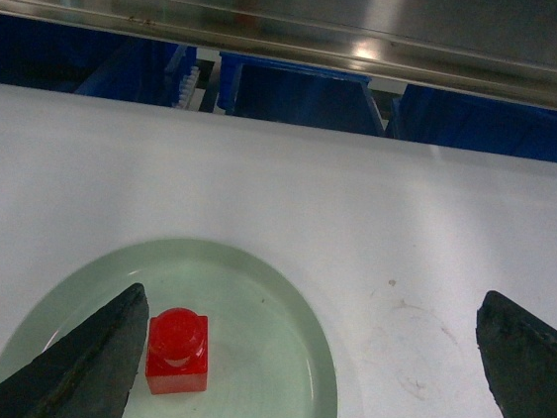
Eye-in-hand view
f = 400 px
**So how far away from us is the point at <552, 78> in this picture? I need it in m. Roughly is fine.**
About 0.34 meters

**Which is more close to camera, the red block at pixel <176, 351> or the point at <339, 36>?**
The red block at pixel <176, 351>

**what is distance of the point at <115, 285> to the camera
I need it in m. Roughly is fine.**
About 0.26 meters

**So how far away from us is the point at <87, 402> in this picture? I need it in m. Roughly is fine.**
About 0.07 meters

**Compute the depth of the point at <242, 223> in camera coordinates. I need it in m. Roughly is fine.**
About 0.31 meters

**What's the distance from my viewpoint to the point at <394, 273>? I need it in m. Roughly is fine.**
About 0.31 meters

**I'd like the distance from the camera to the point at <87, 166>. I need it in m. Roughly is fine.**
About 0.33 meters

